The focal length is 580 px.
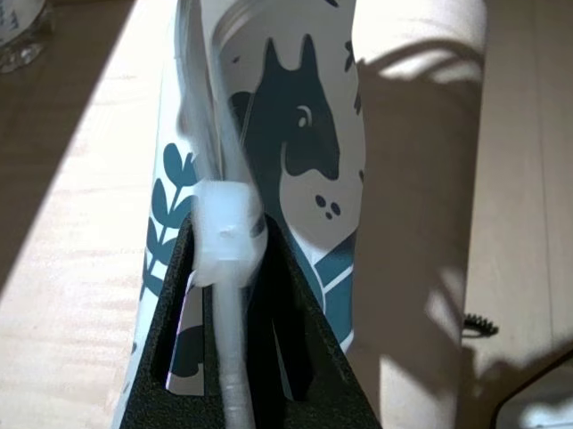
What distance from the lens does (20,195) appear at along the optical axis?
30.8 cm

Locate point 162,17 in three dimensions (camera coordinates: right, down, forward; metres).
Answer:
(-0.079, -0.126, 0.365)

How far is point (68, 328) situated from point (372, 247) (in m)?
0.142

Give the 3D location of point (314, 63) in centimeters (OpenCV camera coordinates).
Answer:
(0.6, -3.7, 14.8)

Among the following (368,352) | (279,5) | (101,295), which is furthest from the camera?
(101,295)

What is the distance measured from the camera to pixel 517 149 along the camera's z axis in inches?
48.18

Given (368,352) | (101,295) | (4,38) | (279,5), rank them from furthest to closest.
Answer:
(4,38) → (101,295) → (368,352) → (279,5)

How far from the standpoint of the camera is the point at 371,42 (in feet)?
1.039

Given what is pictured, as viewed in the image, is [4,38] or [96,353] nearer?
[96,353]

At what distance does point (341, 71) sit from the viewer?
156mm

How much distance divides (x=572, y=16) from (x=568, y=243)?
0.550 metres

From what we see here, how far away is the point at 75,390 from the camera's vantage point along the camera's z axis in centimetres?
23.9

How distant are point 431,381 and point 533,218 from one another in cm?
99.0

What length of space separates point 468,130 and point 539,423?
20.87 inches

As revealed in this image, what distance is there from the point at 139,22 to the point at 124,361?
0.227 meters

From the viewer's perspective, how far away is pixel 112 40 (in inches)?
14.36

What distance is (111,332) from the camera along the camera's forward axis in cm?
25.2

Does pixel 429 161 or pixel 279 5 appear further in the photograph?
pixel 429 161

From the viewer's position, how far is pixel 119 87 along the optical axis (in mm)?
338

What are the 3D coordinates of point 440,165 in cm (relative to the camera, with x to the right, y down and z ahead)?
(6.8, -2.1, 27.8)

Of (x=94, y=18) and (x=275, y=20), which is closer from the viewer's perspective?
(x=275, y=20)

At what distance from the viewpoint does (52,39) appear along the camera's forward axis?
1.243 ft

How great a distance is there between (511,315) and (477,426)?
0.207 meters
